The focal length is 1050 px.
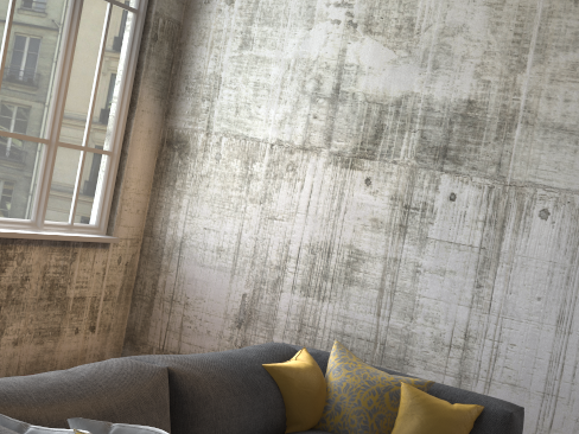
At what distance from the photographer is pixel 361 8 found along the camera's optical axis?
7.39 metres

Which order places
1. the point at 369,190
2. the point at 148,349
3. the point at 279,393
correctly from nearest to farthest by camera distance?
1. the point at 279,393
2. the point at 369,190
3. the point at 148,349

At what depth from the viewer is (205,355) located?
13.9 feet

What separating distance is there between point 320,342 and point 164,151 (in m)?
1.90

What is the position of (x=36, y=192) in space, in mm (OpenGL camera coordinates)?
(-1670, 160, -6836)

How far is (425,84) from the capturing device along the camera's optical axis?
7173 millimetres

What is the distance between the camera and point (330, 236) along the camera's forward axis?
24.2 feet

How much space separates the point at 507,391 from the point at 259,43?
3.00m

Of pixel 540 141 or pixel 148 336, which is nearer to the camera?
pixel 540 141

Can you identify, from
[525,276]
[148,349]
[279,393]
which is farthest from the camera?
[148,349]

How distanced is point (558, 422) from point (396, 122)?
87.2 inches

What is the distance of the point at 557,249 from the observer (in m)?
6.78

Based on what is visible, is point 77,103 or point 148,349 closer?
point 77,103

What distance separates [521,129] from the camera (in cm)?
690

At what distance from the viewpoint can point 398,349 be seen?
7.16 meters

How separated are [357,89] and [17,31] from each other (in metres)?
2.38

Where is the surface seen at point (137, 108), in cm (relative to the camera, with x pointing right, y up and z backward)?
(-111, 79, -762)

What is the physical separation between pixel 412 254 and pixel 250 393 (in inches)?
124

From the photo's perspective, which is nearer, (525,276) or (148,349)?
(525,276)

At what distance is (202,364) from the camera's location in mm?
4059

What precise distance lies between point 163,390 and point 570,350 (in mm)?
3761

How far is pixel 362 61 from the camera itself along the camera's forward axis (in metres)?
7.36

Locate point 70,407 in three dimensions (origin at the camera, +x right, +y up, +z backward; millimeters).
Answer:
(-670, -583, -3177)
